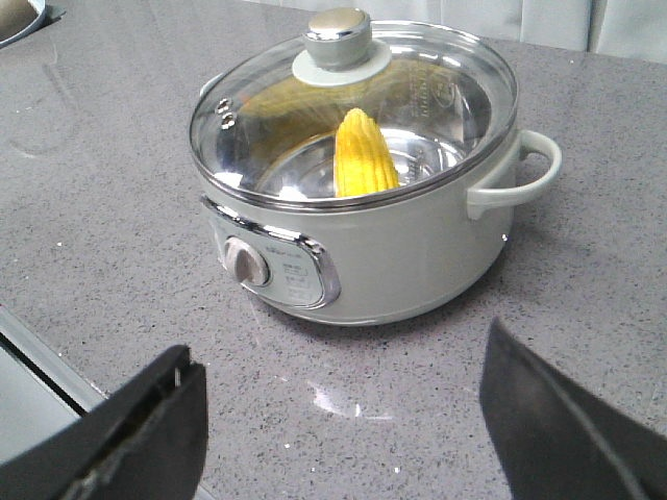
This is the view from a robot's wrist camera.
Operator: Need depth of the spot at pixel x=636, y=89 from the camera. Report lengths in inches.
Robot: 22 inches.
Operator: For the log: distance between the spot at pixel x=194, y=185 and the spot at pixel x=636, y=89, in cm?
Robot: Approximately 50 centimeters.
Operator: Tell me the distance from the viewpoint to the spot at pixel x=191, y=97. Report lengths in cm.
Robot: The spot at pixel x=191, y=97 sits about 72 centimeters away.
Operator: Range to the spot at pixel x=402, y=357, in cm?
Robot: The depth is 38 centimeters.
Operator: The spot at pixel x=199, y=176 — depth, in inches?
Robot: Roughly 14 inches.
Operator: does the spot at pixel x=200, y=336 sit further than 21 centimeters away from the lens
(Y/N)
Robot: Y
